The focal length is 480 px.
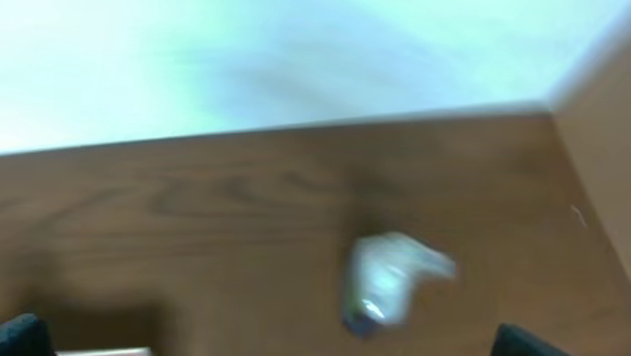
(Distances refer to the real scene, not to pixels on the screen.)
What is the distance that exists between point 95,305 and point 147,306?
0.06 m

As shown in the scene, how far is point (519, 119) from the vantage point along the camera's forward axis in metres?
0.70

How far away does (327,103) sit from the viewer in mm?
593

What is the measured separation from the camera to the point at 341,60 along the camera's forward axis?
522 mm

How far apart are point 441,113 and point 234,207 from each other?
31.5 centimetres

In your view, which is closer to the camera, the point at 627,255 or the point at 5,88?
the point at 5,88

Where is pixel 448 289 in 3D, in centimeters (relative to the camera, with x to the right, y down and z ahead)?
(15.3, 12.9, 56.8)

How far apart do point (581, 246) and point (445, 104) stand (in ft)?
0.80

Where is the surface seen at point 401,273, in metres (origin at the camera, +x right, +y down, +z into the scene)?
(0.070, 0.079, 0.402)

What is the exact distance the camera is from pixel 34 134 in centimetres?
51.5

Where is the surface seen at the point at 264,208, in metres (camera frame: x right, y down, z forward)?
(-0.064, 0.038, 0.579)

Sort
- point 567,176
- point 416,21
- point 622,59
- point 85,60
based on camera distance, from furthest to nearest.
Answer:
point 567,176
point 622,59
point 416,21
point 85,60

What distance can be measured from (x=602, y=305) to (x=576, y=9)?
0.34m

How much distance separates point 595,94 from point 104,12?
582 millimetres

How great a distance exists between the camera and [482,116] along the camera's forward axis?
2.273 feet

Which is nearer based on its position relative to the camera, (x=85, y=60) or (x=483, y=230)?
(x=85, y=60)

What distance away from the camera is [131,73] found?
463 millimetres

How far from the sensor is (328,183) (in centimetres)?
60.7

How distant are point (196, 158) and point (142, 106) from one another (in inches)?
4.17

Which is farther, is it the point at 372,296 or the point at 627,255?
the point at 627,255

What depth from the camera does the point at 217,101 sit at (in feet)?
1.77

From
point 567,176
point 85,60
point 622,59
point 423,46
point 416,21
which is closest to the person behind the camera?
point 85,60

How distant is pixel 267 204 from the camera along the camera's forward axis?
582 mm
